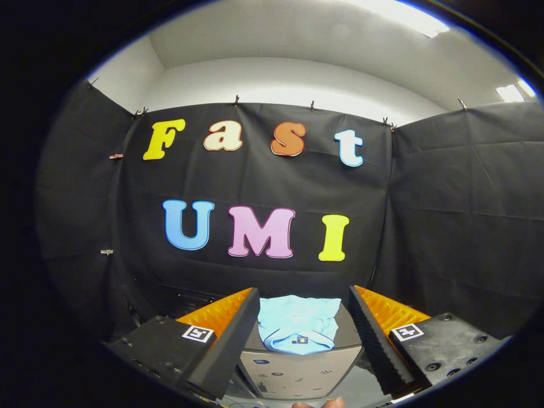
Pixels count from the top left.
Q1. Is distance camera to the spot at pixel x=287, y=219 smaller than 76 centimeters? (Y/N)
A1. N

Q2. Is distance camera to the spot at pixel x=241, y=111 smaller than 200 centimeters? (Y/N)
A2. Y

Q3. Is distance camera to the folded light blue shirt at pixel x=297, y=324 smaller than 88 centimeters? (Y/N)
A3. Y

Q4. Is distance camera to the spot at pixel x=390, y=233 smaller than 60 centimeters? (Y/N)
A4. N

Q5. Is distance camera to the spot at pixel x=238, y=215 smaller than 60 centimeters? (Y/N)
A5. N

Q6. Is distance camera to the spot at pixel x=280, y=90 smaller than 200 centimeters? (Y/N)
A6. Y

